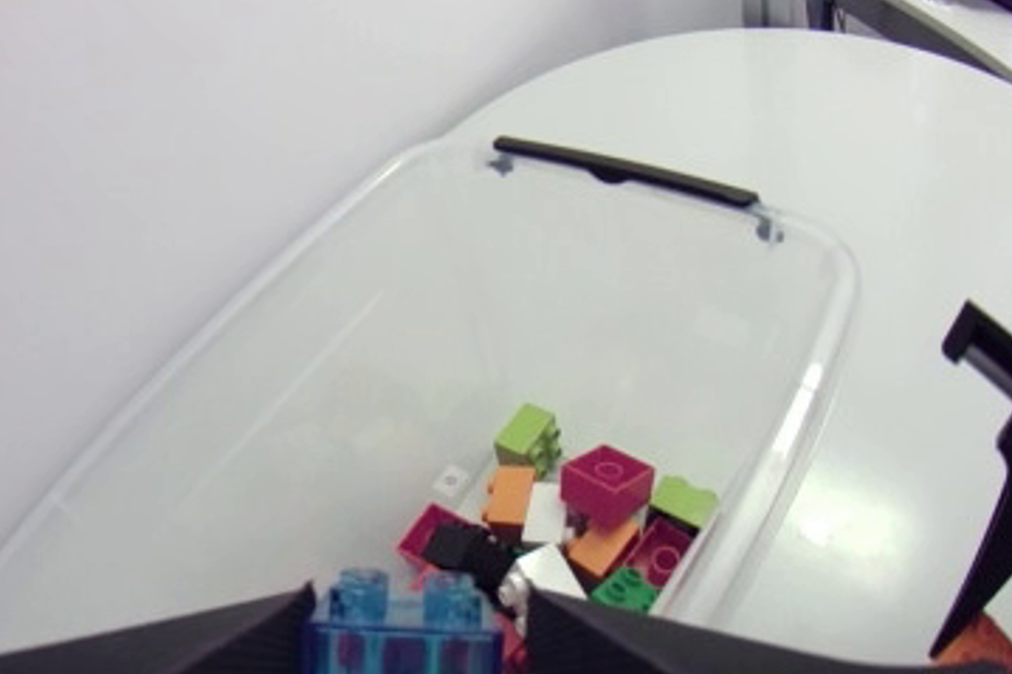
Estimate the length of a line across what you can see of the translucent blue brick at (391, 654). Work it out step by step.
Physical span: about 3.0 cm
Endpoints: (312, 650), (504, 662)
Apparent span = sqrt((504 - 312)^2 + (662 - 650)^2) = 192 px
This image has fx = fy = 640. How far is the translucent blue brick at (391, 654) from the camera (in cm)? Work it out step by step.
Distance = focal length * physical span / apparent span = 640 * 3.0 / 192 = 10.0 cm
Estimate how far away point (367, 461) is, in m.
0.292
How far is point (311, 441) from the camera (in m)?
0.264
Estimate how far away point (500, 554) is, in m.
0.271
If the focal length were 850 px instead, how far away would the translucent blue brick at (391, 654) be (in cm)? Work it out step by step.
Distance = focal length * physical span / apparent span = 850 * 3.0 / 192 = 13.3 cm
